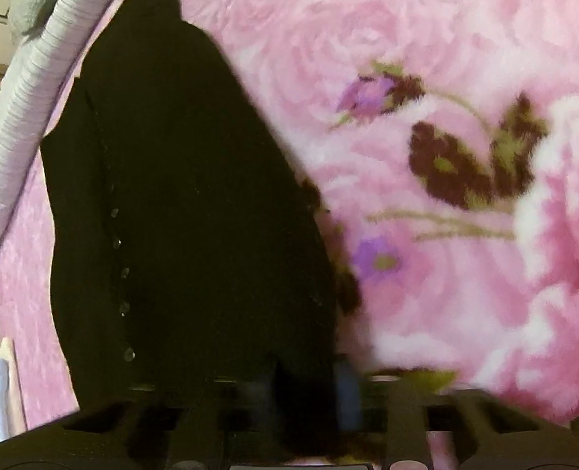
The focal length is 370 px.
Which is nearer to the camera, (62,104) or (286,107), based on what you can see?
(286,107)

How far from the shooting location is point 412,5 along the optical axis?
0.574ft

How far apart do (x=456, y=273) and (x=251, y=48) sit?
0.224 meters

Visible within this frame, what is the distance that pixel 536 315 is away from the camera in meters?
0.121

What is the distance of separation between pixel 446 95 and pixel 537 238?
0.258 feet

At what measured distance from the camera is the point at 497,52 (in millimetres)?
141

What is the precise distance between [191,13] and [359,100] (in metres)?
0.266

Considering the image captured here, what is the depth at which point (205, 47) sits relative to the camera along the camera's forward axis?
270 millimetres

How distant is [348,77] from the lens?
0.647 feet

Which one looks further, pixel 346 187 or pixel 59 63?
pixel 59 63

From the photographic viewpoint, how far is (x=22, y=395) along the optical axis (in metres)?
0.670

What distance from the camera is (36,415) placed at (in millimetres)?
571

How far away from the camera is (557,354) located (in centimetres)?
11.5

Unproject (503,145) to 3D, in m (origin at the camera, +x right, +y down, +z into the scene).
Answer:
(0.090, -0.041, 0.136)

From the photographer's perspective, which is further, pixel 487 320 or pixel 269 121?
pixel 269 121

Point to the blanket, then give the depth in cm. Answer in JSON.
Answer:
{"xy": [475, 76], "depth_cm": 14.8}

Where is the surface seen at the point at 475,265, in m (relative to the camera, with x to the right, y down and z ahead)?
(0.077, 0.011, 0.140)

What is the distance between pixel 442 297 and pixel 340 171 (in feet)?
0.275
